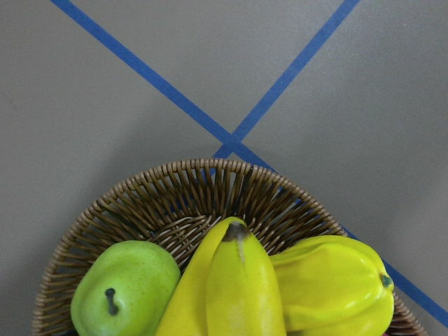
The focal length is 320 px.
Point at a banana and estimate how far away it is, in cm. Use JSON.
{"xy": [243, 302], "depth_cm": 15.5}
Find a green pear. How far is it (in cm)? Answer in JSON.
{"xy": [122, 295], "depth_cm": 17.6}
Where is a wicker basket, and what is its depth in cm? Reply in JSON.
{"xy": [166, 206], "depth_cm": 24.6}
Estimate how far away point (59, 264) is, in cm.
22.1
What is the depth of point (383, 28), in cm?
26.9
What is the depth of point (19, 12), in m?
0.27
